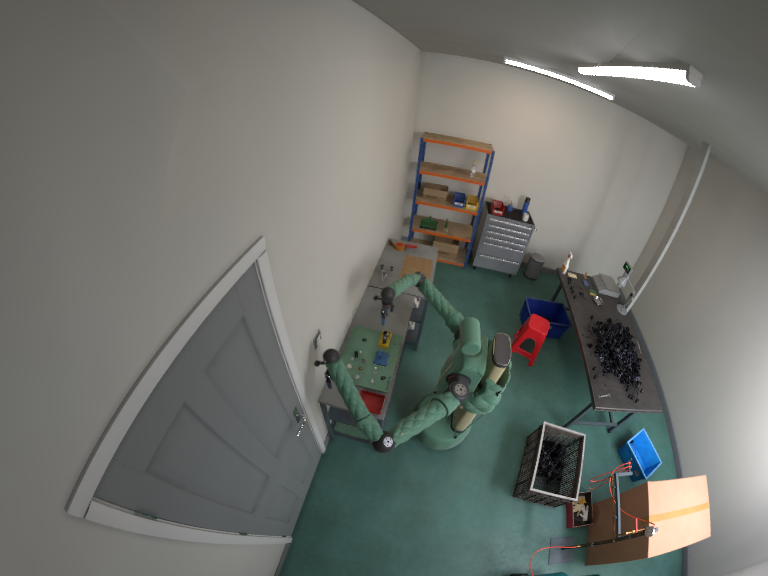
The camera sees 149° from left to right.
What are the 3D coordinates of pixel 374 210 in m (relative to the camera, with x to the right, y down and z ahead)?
(-0.077, -0.629, 2.303)

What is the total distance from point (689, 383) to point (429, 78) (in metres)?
5.030

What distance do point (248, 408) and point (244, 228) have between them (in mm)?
650

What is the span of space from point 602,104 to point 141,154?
4.418m

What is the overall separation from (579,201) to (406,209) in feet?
8.627

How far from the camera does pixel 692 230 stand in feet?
7.477

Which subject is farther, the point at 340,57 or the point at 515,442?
the point at 515,442

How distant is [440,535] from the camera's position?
1.657 metres

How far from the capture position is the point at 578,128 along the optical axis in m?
2.797

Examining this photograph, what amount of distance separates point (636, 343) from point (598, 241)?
2082 mm

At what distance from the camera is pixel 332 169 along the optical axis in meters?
1.263

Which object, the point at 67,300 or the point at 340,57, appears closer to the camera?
the point at 67,300

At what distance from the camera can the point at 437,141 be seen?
3099 mm

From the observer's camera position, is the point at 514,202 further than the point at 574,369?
Yes

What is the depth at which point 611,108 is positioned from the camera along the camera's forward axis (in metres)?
2.441

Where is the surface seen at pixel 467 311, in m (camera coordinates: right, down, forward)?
(1.049, 0.295, 3.546)

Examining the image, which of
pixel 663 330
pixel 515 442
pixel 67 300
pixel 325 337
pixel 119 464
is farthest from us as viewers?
pixel 663 330

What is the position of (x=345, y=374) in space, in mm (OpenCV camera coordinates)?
(-186, 417, 1354)

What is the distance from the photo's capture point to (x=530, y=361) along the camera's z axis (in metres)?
2.898

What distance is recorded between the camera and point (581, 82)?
6.001 feet

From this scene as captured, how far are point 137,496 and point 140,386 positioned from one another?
1.007 feet

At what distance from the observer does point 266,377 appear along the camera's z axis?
106.6 centimetres

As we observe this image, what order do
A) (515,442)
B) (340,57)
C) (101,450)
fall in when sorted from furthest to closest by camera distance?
1. (515,442)
2. (340,57)
3. (101,450)
